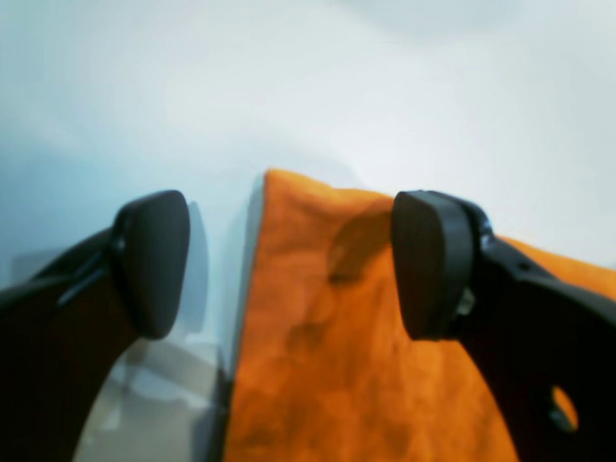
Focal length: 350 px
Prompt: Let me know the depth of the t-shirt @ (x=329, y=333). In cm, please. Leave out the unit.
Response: 12.4

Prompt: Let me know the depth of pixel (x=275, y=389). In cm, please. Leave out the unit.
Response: 12.3

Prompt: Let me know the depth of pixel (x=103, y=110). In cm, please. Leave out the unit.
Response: 12.4

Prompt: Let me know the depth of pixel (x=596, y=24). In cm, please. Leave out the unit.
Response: 14.2

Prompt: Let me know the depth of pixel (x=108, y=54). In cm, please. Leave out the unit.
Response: 12.4

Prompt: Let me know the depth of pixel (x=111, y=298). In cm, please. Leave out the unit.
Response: 7.4

